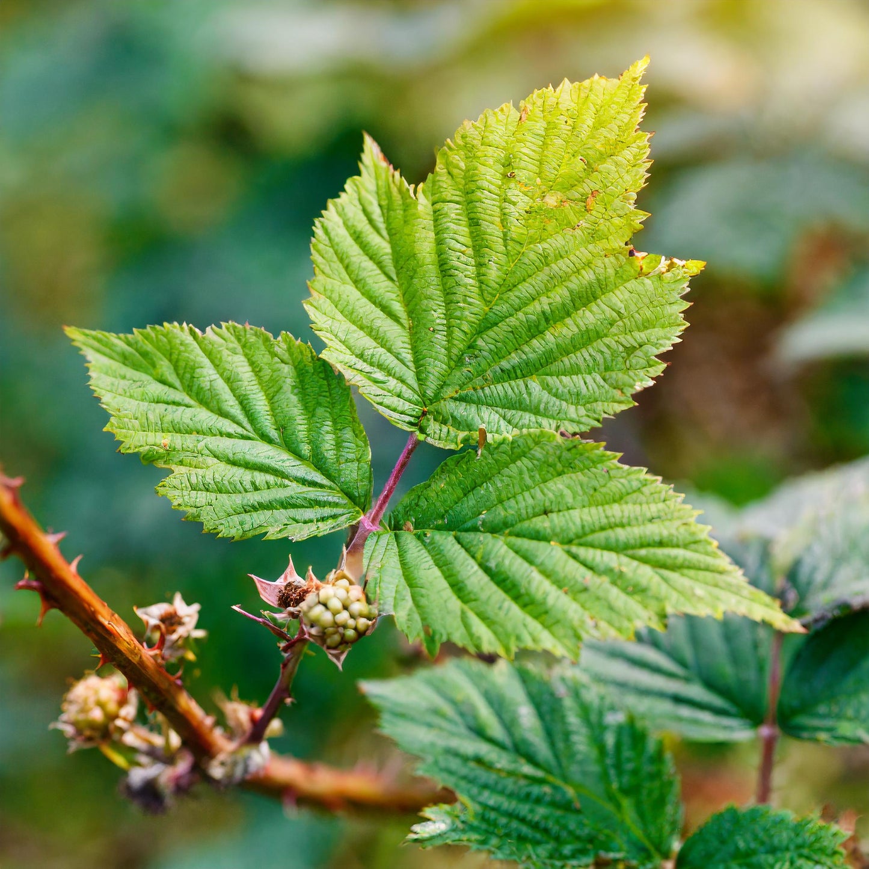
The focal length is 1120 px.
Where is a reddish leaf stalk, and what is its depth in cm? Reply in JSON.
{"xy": [378, 509], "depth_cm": 18.5}
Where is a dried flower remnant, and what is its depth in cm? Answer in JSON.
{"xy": [97, 711], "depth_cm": 19.1}
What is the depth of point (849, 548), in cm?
24.6
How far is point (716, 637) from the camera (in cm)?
25.5
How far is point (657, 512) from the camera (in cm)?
17.3
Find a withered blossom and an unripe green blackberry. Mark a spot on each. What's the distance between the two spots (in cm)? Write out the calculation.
Withered blossom: at (172, 626), depth ≈ 18.5 cm
Unripe green blackberry: at (337, 613), depth ≈ 16.7 cm
Offset in the image plane ≈ 2.9 cm
Depth offset = 18.5 - 16.7 = 1.8 cm
Straight-line distance = √(offset in the image plane² + depth offset²) = √(2.9² + 1.8²) = 3.4 cm
